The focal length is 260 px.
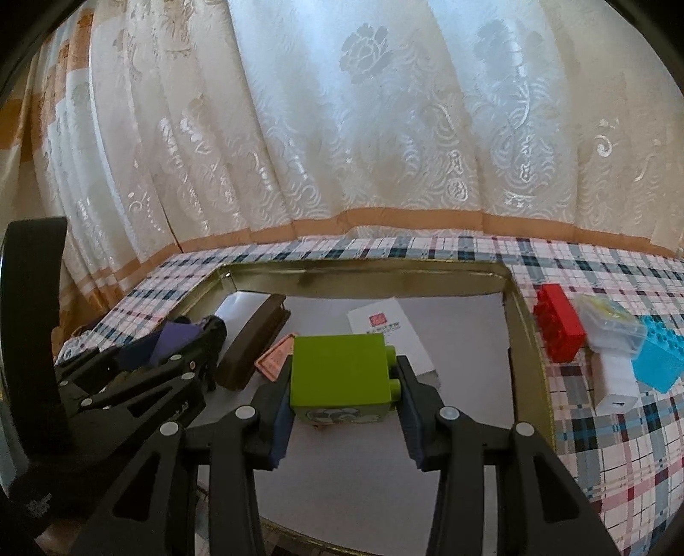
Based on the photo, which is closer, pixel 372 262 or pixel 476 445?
pixel 476 445

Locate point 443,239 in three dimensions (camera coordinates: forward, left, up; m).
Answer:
(0.327, -0.132, 0.073)

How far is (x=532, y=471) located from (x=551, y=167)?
0.343 m

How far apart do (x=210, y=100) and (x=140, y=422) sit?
16.60 inches

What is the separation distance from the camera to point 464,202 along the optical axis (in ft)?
1.002

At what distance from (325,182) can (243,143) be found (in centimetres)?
14.1

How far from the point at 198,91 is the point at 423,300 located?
0.455m

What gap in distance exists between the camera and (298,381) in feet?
0.312

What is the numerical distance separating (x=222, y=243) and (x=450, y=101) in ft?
1.482

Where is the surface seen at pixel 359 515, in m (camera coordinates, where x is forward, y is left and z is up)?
(0.101, -0.008, -0.115)

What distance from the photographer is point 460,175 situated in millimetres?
283

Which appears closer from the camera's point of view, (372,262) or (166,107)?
(372,262)

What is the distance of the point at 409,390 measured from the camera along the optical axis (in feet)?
0.290

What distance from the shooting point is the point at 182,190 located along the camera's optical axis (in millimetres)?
408

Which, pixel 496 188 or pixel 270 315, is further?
pixel 496 188

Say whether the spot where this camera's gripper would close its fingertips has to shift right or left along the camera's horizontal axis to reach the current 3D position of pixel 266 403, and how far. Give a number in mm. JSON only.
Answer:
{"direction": "left", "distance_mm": 28}

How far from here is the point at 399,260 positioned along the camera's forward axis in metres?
0.213

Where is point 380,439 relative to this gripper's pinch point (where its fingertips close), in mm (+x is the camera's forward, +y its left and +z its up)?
(8, -20, -48)

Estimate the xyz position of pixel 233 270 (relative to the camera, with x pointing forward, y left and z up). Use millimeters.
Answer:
(273, 124, 27)

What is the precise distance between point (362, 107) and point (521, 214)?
0.832 feet

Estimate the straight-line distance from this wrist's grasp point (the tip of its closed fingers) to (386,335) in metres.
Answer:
0.050

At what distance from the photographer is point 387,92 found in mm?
244

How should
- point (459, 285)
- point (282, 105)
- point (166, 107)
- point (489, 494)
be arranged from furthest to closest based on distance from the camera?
point (166, 107) → point (282, 105) → point (459, 285) → point (489, 494)

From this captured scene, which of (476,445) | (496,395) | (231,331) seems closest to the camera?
(476,445)

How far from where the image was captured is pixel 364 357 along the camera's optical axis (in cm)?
10.1

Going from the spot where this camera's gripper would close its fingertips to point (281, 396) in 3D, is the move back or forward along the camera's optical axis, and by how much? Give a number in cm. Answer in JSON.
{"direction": "back", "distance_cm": 4.3}

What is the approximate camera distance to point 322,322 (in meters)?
0.229
